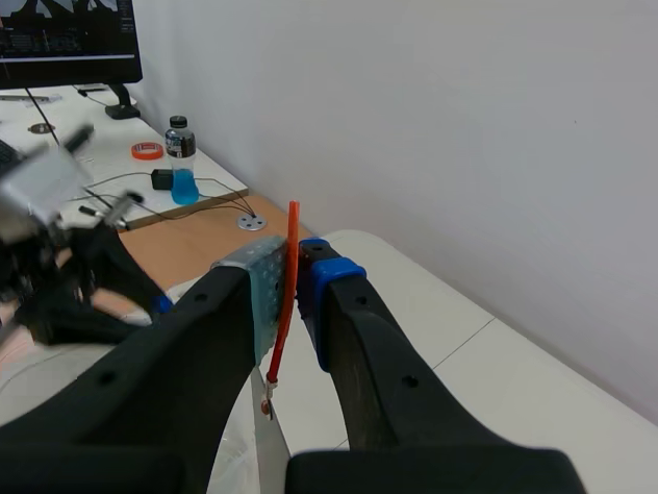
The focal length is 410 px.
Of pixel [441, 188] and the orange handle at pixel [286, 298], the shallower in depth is the orange handle at pixel [286, 298].
